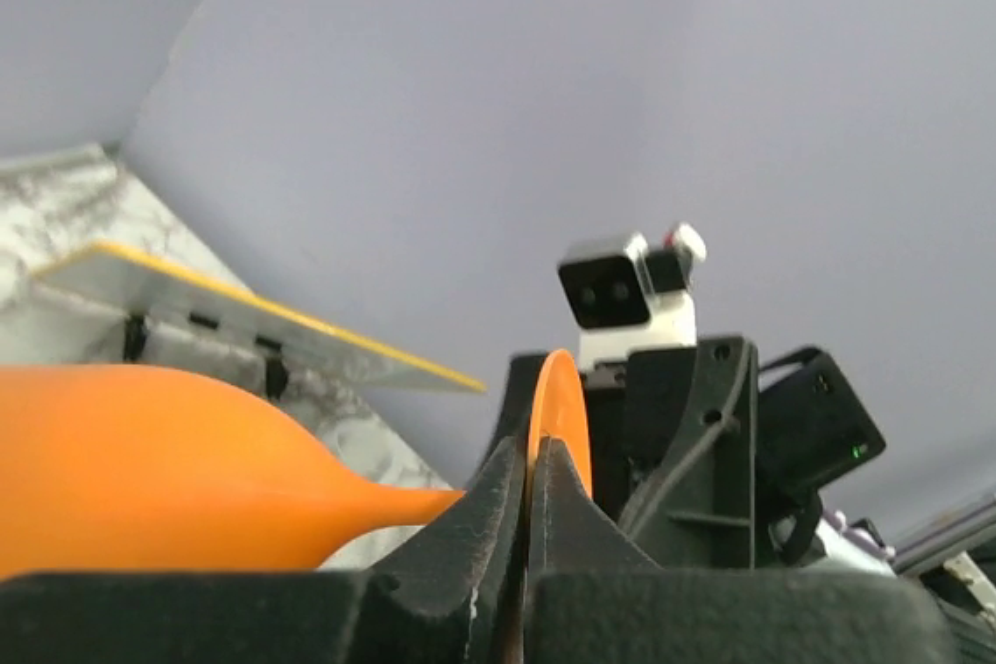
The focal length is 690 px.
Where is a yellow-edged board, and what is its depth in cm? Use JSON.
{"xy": [118, 277], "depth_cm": 52.5}
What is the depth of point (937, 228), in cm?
69.6
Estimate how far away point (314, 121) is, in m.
0.80
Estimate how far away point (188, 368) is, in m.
0.73
